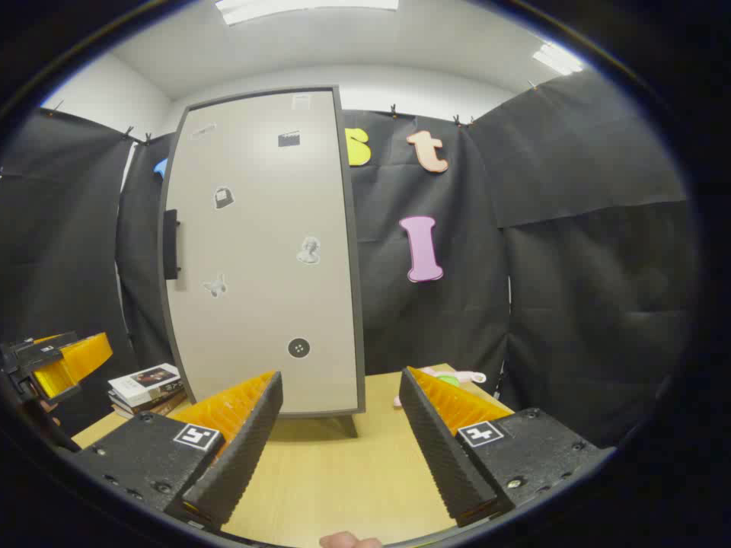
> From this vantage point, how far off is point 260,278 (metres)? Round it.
0.40 metres.
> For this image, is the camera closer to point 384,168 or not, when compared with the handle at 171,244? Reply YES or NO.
NO.
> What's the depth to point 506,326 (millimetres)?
1044 millimetres.
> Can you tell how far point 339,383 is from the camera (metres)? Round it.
0.42 metres.
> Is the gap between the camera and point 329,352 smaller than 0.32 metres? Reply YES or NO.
NO.
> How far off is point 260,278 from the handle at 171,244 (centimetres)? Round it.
21 centimetres.
